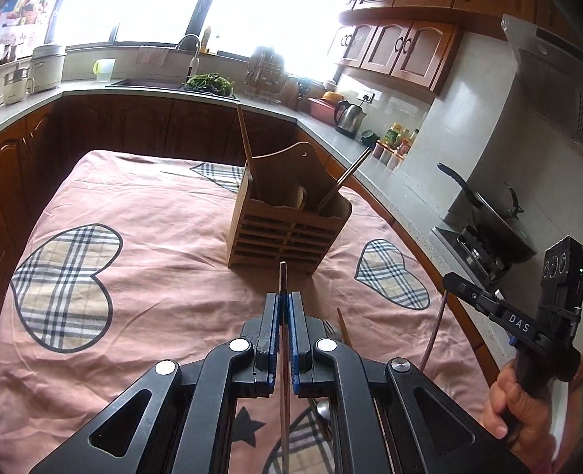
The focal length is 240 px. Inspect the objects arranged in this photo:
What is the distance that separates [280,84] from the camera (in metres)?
1.44

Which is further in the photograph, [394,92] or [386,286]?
[394,92]

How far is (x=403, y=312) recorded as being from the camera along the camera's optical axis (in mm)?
386

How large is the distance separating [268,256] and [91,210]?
0.31 metres

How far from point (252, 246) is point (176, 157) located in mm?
1168

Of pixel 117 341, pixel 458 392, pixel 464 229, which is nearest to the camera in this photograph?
pixel 117 341

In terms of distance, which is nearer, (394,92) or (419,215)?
(419,215)

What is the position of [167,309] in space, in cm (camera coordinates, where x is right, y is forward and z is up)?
(-14.2, 24.2, -8.4)

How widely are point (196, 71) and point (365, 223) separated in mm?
1556

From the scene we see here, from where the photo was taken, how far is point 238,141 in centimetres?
127.5

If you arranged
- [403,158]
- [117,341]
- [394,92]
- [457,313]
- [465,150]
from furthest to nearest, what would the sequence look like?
1. [394,92]
2. [403,158]
3. [465,150]
4. [457,313]
5. [117,341]

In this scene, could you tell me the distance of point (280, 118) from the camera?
1.25 meters

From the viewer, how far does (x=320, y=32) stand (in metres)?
1.48

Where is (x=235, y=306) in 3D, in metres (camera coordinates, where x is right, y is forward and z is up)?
(-0.070, 0.287, -0.087)

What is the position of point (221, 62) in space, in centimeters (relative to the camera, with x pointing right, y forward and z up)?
(-48.0, 132.5, 123.9)

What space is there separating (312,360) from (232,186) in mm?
477

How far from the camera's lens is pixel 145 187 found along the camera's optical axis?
394 mm

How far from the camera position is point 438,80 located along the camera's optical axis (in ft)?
2.41

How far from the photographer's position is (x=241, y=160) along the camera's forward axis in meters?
1.36

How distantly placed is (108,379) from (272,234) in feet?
0.87

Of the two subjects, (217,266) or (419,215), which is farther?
(419,215)

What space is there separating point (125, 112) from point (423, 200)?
59.58 inches

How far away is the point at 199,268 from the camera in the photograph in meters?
0.31
